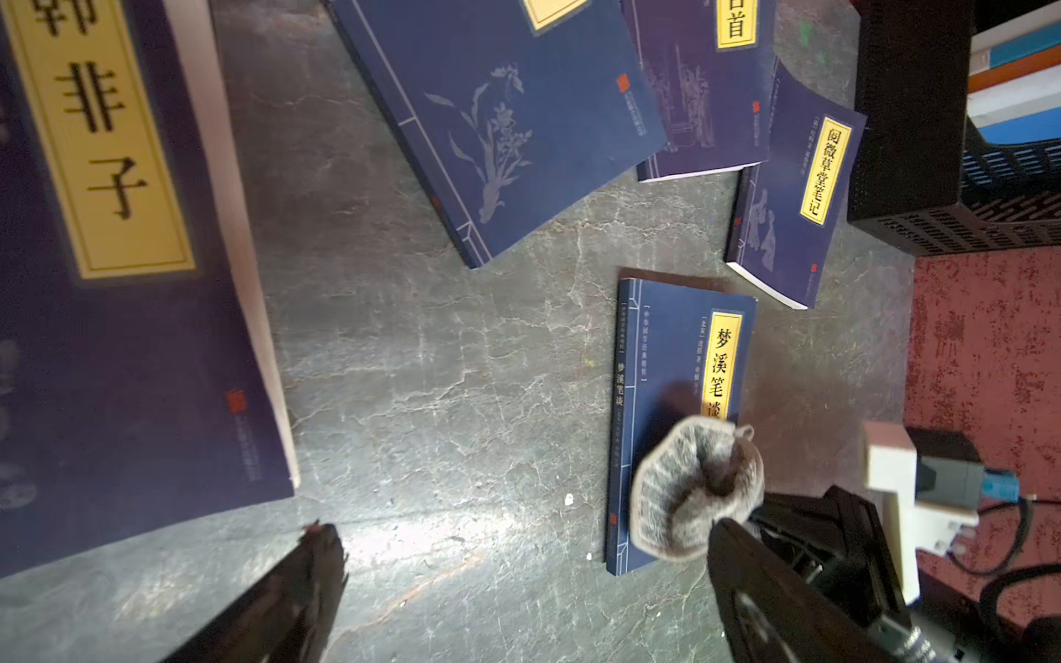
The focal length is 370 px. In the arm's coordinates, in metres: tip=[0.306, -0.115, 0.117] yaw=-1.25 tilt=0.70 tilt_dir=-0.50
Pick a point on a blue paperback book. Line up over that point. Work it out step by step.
Blue paperback book: at (793, 189)
Spot straight below the gripper: (414, 434)
Error right in the image ≈ 0.354 m
Error up in the image ≈ 0.169 m
Image right, in the arm's axes = (cos(yaw), sin(yaw)) = (cos(-1.25), sin(-1.25)) = (0.315, -0.949)
Image up, in the arm's axes = (-sin(yaw), cos(yaw)) = (0.949, 0.315)
Move = error right * image right + error up * image up = 0.354 * (0.315, -0.949) + 0.169 * (0.949, 0.315) = (0.272, -0.283) m
New position = tip + move = (0.306, -0.115) + (0.272, -0.283) = (0.578, -0.398) m
Distance to move = sqrt(0.272^2 + (-0.283)^2) = 0.393 m
Lined up to begin with (within 0.02 m)? 0.393 >= 0.02, so no
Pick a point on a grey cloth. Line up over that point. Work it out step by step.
Grey cloth: at (698, 479)
Spot straight below the gripper: (414, 434)
Error right in the image ≈ 0.185 m
Error up in the image ≈ -0.050 m
Image right, in the arm's axes = (cos(yaw), sin(yaw)) = (cos(-1.25), sin(-1.25)) = (0.315, -0.949)
Image up, in the arm's axes = (-sin(yaw), cos(yaw)) = (0.949, 0.315)
Move = error right * image right + error up * image up = 0.185 * (0.315, -0.949) + (-0.050) * (0.949, 0.315) = (0.011, -0.191) m
New position = tip + move = (0.306, -0.115) + (0.011, -0.191) = (0.317, -0.306) m
Distance to move = sqrt(0.011^2 + (-0.191)^2) = 0.191 m
Lined up to begin with (within 0.02 m)? 0.191 >= 0.02, so no
